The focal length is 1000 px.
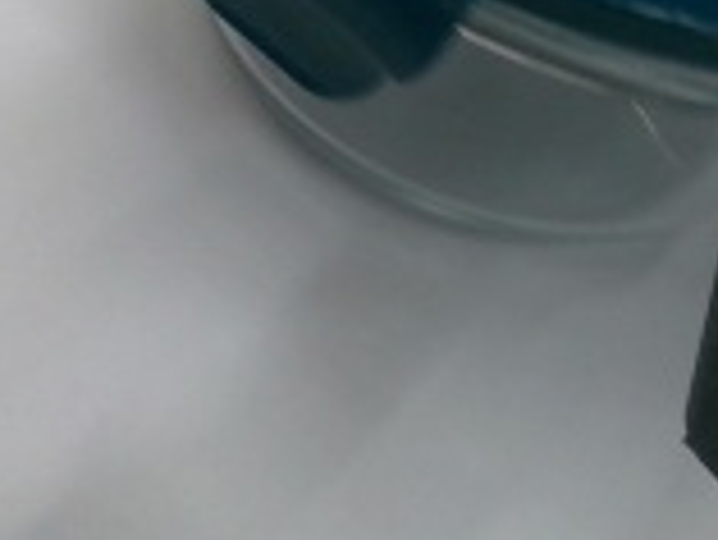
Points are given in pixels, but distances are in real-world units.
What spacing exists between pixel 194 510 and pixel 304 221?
0.181 ft

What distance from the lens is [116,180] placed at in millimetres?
166

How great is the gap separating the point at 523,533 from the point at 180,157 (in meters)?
0.08

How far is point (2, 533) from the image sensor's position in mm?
129

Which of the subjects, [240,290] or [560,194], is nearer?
[240,290]

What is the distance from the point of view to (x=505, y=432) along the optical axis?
16.1 centimetres

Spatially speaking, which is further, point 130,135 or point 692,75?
point 130,135

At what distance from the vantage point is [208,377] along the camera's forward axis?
15.1cm

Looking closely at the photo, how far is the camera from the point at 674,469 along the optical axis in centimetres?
16.7

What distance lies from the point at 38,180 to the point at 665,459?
112mm

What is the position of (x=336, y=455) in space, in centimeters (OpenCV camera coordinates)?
(-0.4, 2.8, 15.1)

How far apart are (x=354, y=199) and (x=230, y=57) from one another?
3.8 centimetres

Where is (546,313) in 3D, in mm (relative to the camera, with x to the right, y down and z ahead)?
(31, 7, 176)

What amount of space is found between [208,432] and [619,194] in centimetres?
9.4

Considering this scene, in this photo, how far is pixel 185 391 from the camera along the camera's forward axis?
5.86 inches

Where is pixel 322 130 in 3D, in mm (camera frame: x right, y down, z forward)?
(-7, -25, 183)

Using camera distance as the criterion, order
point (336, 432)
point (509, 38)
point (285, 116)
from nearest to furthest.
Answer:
point (509, 38), point (336, 432), point (285, 116)

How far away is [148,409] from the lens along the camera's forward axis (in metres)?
0.14

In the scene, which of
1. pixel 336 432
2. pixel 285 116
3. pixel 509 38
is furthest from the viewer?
pixel 285 116

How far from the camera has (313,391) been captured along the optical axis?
0.509 feet

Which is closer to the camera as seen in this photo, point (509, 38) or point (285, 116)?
point (509, 38)

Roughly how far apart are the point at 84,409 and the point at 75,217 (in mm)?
35

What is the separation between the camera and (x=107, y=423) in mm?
142
